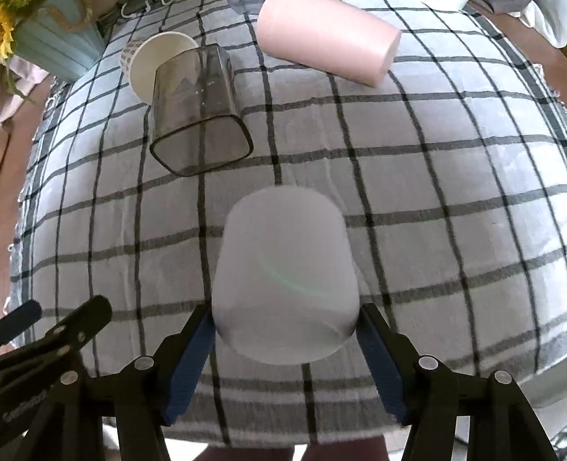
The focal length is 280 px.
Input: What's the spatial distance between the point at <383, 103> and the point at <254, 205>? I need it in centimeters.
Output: 15.4 cm
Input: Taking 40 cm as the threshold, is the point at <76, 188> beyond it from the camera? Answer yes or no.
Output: no
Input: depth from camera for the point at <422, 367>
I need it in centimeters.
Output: 6.9 cm
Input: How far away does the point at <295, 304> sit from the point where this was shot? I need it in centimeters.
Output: 10.1 cm
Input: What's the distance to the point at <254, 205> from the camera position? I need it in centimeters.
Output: 12.8 cm
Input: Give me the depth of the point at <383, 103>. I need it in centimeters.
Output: 20.2 cm
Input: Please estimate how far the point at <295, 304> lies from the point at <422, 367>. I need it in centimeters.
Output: 5.2 cm
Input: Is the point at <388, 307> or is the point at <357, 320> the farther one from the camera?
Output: the point at <388, 307>
